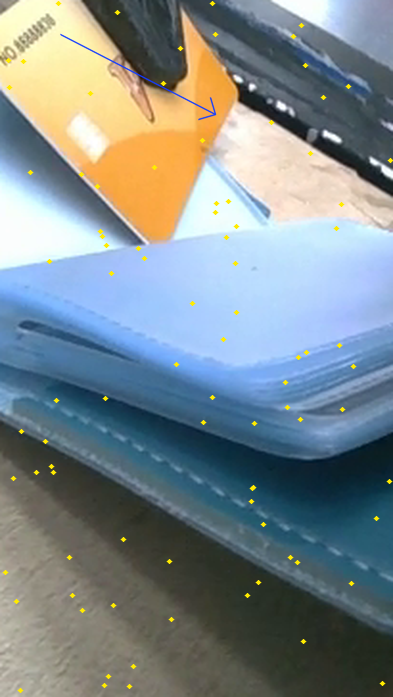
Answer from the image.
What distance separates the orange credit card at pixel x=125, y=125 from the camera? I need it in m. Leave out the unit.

0.181

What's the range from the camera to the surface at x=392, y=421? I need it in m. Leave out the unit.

0.084

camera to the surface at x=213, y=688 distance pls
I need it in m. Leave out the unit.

0.103

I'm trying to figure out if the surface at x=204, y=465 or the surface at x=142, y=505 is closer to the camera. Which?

surface at x=204, y=465

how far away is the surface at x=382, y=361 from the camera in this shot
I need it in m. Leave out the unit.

0.092

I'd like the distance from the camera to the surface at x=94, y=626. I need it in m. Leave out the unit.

0.104

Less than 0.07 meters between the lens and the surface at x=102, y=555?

no

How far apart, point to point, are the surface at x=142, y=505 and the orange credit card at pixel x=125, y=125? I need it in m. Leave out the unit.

0.093

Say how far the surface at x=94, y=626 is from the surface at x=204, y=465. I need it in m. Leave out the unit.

0.027

